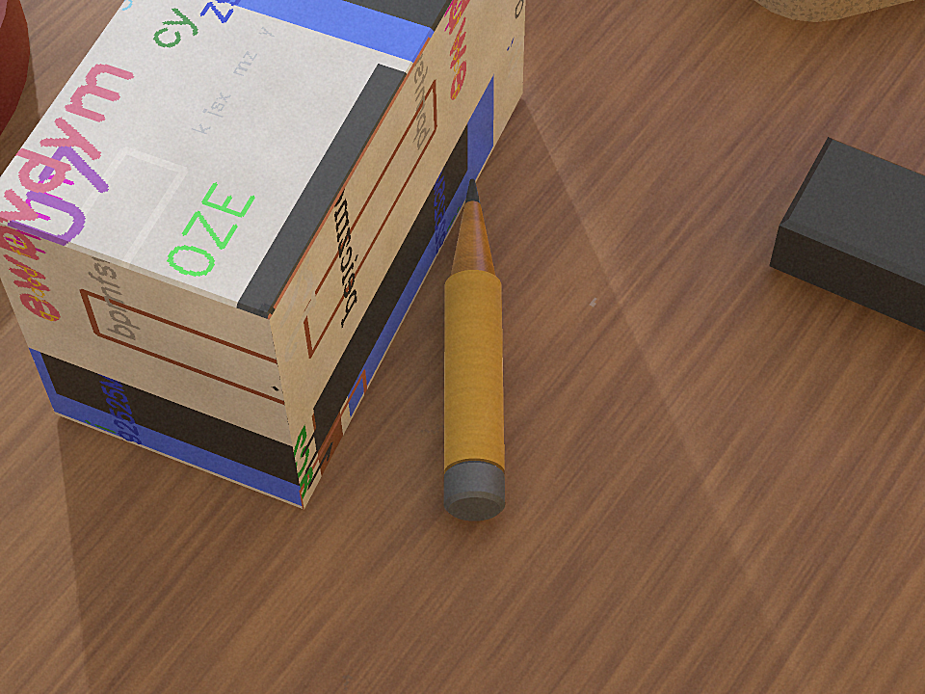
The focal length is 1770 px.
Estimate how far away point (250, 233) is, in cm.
33.0
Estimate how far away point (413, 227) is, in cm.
39.2
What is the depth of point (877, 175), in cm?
40.9
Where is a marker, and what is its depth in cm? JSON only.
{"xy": [473, 375], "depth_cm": 38.8}
